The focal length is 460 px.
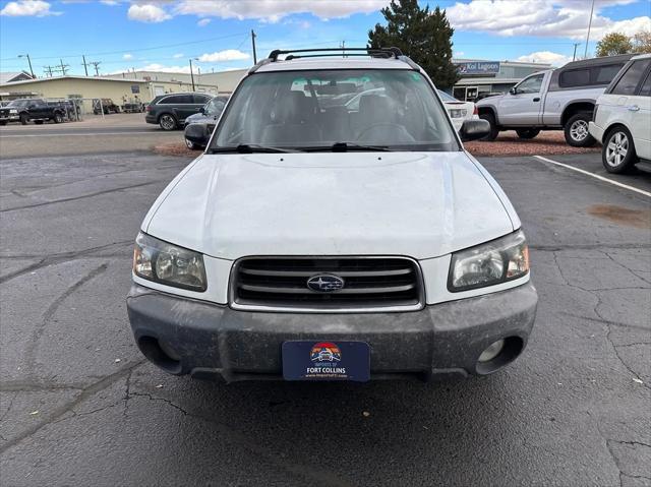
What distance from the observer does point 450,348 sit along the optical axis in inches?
74.8

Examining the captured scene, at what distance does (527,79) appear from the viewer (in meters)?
12.9

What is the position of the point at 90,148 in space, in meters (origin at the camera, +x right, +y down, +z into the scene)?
(-7.78, -3.13, 15.20)

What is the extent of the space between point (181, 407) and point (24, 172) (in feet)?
34.5

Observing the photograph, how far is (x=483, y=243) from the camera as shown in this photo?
205cm

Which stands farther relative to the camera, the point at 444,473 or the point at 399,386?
the point at 399,386

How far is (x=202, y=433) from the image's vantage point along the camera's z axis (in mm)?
2305

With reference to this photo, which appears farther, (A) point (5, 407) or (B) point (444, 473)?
(A) point (5, 407)

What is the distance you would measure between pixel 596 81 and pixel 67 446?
1321 centimetres

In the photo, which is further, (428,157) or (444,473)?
(428,157)

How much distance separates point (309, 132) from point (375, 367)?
1.79 m

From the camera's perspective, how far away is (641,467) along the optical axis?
6.73 feet

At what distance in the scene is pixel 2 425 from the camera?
7.82ft

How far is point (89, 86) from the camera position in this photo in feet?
221

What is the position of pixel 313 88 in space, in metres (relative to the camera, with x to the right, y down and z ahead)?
(-0.09, -1.16, 3.45)

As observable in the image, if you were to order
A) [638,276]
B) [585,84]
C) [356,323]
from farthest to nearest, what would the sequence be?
[585,84]
[638,276]
[356,323]

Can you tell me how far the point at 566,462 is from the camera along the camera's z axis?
82.4 inches

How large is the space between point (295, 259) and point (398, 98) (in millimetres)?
1912

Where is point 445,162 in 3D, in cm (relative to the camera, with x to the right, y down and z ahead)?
(70, -48, 270)

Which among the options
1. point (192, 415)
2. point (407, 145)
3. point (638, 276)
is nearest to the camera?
point (192, 415)

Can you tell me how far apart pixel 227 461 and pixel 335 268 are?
1.04 m

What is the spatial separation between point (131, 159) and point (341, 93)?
10.6 meters

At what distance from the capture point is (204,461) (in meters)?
2.14
